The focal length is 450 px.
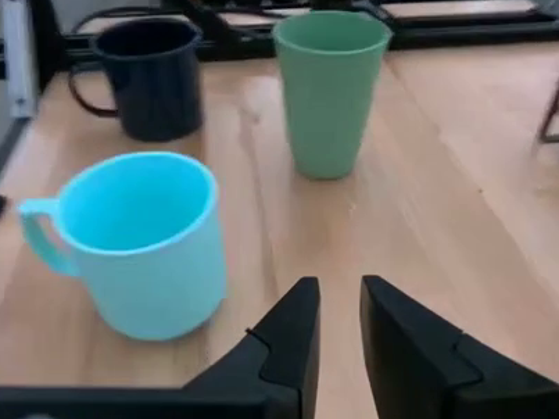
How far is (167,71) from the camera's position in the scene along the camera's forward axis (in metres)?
0.400

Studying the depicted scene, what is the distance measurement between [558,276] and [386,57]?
0.380 metres

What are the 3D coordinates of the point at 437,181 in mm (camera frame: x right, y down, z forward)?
(142, -25, 396)

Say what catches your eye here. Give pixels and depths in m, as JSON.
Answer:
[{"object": "green cup", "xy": [329, 90], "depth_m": 0.328}]

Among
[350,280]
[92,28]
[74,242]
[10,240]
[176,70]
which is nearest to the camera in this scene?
[74,242]

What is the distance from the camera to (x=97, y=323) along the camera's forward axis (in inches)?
11.47

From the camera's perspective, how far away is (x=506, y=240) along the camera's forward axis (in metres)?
0.338

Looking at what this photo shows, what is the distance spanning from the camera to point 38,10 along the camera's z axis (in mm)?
521

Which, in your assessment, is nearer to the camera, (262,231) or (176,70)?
(262,231)

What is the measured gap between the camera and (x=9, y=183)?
0.403m

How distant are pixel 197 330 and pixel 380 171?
220mm

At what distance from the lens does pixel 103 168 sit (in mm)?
269

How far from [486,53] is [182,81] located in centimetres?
42.2

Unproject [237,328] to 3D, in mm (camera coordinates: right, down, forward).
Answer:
(-26, 76, 286)

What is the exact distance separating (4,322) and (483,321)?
0.311m

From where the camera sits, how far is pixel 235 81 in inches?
21.44

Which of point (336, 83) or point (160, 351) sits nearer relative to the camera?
point (160, 351)

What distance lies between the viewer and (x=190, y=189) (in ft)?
0.916
